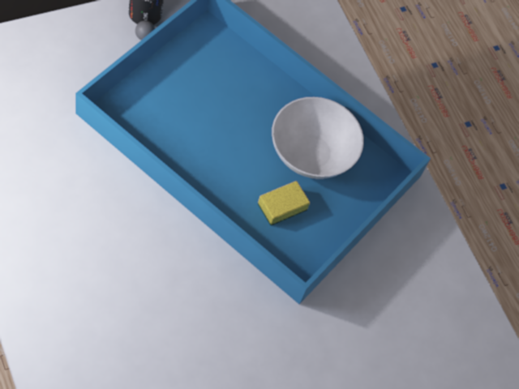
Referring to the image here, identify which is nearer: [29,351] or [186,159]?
[29,351]

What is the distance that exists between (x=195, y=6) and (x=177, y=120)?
0.862 feet

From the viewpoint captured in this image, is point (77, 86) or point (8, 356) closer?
point (8, 356)

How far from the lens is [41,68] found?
2.28m

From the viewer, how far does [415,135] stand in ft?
10.17

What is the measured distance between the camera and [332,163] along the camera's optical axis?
89.01 inches

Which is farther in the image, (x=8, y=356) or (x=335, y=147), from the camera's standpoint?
(x=335, y=147)

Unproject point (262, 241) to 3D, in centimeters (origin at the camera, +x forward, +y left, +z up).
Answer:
(216.0, -0.6, -9.1)

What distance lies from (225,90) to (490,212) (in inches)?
40.27

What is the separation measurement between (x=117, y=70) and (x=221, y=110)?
229mm

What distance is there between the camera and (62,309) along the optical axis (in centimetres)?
203.6

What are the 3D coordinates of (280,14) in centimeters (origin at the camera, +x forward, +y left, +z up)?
(243.7, -4.7, 39.7)

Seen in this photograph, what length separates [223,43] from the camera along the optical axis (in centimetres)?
237.4

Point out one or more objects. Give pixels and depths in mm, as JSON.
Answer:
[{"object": "sponge", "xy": [283, 203], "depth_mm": 2169}, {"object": "ball", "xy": [143, 29], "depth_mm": 2316}]

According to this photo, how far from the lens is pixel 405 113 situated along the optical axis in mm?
3130

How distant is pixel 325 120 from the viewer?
228.7 centimetres

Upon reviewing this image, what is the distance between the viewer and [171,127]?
2.25 m

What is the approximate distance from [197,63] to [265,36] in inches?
6.10
